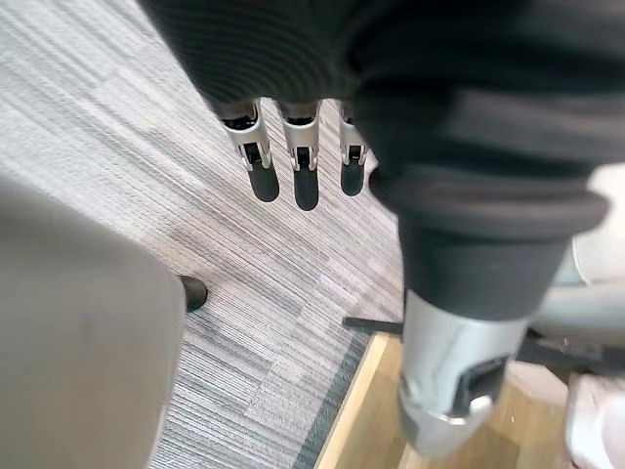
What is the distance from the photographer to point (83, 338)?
15.2 centimetres

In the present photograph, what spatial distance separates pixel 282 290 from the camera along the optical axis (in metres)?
0.592

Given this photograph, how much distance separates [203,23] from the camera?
2.39 inches

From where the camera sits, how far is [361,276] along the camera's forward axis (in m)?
0.683

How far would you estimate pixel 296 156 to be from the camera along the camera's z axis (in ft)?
0.482

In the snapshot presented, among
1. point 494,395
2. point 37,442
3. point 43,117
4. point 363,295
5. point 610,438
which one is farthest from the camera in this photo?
point 363,295

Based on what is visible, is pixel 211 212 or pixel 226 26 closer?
pixel 226 26

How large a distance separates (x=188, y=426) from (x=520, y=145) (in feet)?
1.992

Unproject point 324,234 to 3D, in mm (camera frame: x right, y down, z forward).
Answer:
(6, -18, 654)

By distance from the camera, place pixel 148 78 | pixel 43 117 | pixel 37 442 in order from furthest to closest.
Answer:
pixel 148 78, pixel 43 117, pixel 37 442

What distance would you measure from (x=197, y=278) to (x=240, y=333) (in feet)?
0.420

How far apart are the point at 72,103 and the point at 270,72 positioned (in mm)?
589

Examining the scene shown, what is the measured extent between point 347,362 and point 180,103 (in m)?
0.615

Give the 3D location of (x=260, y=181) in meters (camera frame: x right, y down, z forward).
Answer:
(-0.032, -0.031, 0.152)

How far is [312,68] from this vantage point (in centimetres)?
6.7

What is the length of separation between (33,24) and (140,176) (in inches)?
11.28

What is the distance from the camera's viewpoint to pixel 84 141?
0.473 metres

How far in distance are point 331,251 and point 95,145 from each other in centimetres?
46.7

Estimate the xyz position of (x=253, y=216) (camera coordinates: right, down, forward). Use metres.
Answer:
(-0.137, -0.051, 0.586)

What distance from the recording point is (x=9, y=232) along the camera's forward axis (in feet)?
0.479

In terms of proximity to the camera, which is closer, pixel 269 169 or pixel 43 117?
pixel 269 169

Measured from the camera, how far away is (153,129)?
0.522 m

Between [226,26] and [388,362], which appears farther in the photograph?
[388,362]
